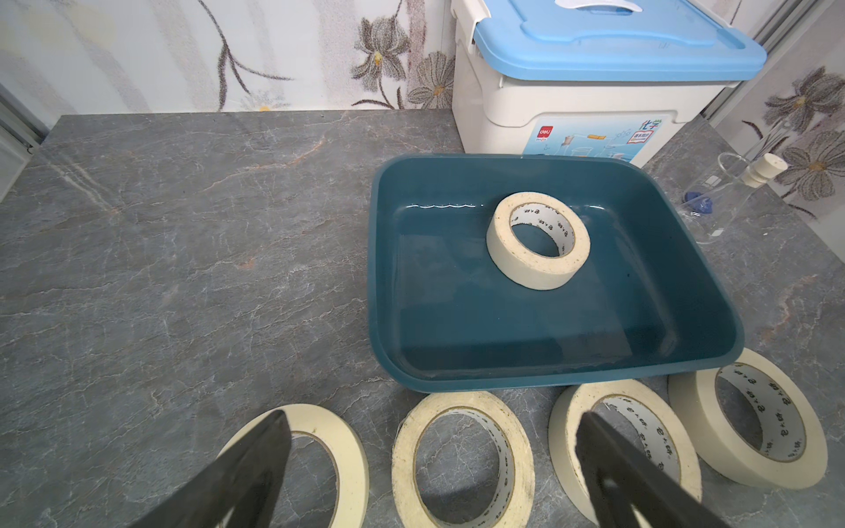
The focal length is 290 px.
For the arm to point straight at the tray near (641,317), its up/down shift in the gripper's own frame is 124 mm down.
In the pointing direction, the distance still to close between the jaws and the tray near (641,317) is 218 mm.
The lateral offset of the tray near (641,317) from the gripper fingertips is 248 mm to the right.
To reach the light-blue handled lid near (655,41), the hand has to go right.
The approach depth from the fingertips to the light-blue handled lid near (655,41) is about 319 mm.
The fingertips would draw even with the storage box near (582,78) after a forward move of 265 mm.
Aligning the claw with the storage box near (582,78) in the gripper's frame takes 147 mm to the right and 107 mm up.
